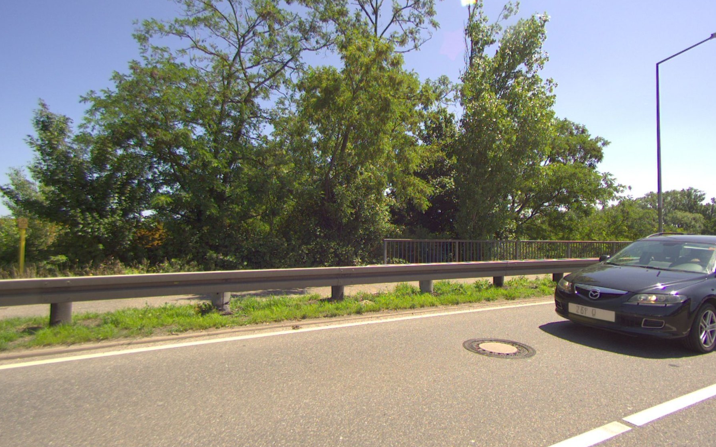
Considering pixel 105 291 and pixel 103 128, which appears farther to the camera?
pixel 103 128

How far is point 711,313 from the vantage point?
507cm

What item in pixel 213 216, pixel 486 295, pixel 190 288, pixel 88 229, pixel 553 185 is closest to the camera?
pixel 190 288

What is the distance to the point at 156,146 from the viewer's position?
1017 cm

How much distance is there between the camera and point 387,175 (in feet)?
32.3

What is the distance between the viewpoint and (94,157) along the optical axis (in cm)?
832

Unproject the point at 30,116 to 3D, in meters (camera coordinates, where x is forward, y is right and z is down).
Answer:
(8.34, -6.94, -2.17)

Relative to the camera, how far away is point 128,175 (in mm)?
8890

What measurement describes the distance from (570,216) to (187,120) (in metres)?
19.7

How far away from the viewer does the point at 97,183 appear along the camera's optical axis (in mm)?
8518

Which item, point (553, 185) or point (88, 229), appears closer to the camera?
point (88, 229)

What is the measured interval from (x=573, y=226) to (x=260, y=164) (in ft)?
52.3

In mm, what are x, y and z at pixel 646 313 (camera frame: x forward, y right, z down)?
(5205, 3777, 1138)

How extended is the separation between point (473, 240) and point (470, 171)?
2248 mm

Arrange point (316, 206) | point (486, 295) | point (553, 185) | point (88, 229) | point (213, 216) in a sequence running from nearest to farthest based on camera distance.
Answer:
1. point (486, 295)
2. point (88, 229)
3. point (213, 216)
4. point (316, 206)
5. point (553, 185)

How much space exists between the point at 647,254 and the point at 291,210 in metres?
8.56

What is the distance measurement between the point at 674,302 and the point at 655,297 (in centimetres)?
22

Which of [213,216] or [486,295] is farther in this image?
[213,216]

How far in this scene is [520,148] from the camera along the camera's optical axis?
42.7 ft

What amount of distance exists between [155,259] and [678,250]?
11114 millimetres

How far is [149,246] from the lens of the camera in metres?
9.46

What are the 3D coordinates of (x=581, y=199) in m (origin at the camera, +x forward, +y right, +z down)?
(19.22, 10.81, -1.11)

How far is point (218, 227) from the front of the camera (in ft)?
33.8
